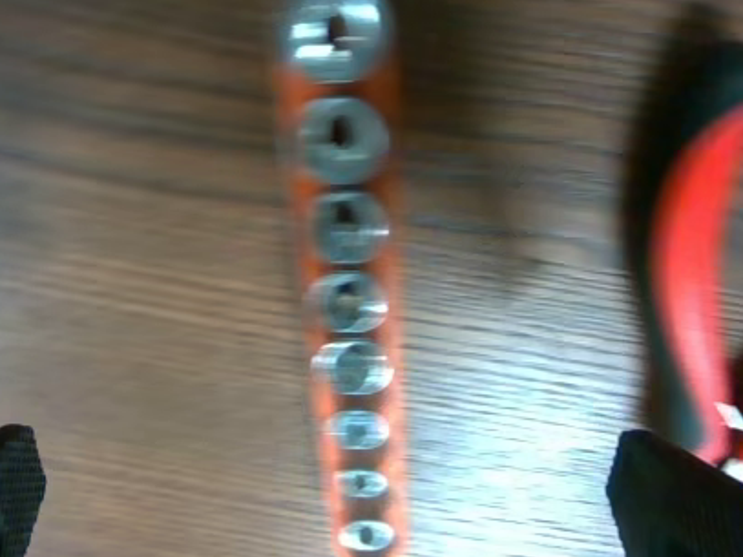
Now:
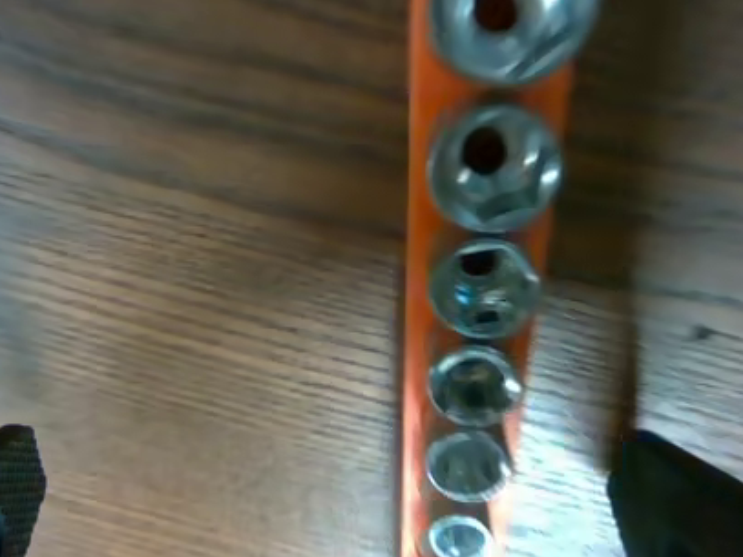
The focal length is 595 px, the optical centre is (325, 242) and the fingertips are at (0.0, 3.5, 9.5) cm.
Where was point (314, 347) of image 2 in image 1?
[242, 303]
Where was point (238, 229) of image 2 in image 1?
[173, 212]
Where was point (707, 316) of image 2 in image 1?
[534, 250]
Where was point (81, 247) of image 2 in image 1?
[54, 238]
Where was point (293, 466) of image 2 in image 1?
[235, 407]
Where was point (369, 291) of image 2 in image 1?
[278, 252]
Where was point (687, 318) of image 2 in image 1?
[519, 252]
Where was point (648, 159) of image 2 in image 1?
[468, 133]
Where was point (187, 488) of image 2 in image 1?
[152, 437]
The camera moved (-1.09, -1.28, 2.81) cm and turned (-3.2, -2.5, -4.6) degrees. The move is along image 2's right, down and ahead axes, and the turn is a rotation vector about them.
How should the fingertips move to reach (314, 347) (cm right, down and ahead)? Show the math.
In image 1: (242, 303)
Lens distortion: small
With the camera's turn undone = (242, 303) rotated by (3.2, 2.5, 4.6) degrees = (265, 264)
Parallax in y = 264 − 347 = -83 px
Pixels from centre = 264 − 242 = 22 px
Depth = (focal length × move down − pixels from centre × move ahead) ÷ parallax = (595 × (-1.28) − 22 × 2.81) ÷ (-83) = (-761.6 − 61.82) ÷ (-83) = -823.42 ÷ (-83) = 9.9 cm
Right of the camera = (x − centre x) × depth ÷ focal length = (314 − 325) × 9.9 ÷ 595 = -0.2 cm
Down from the camera = (y − centre y) × depth ÷ focal length = (347 − 242) × 9.9 ÷ 595 = 1.7 cm
From the fingertips = (right, down, depth) − fingertips = (-0.2, 1.7, 9.9) − (0.0, 3.5, 9.5) = (-0.2, -1.8, 0.4) cm
Between the fingers? maybe
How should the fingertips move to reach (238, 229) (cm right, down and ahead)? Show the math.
In image 1: (173, 212)
Lens distortion: small
With the camera's turn undone = (173, 212) rotated by (3.2, 2.5, 4.6) degrees = (204, 168)
Parallax in y = 168 − 229 = -61 px
Pixels from centre = 168 − 242 = -74 px
Depth = (focal length × move down − pixels from centre × move ahead) ÷ parallax = (595 × (-1.28) − (-74) × 2.81) ÷ (-61) = (-761.6 − (-207.94)) ÷ (-61) = -553.66 ÷ (-61) = 9.1 cm
Right of the camera = (x − centre x) × depth ÷ focal length = (238 − 325) × 9.1 ÷ 595 = -1.3 cm
Down from the camera = (y − centre y) × depth ÷ focal length = (229 − 242) × 9.1 ÷ 595 = -0.2 cm
From the fingertips = (right, down, depth) − fingertips = (-1.3, -0.2, 9.1) − (0.0, 3.5, 9.5) = (-1.3, -3.7, -0.4) cm
Between the fingers? no
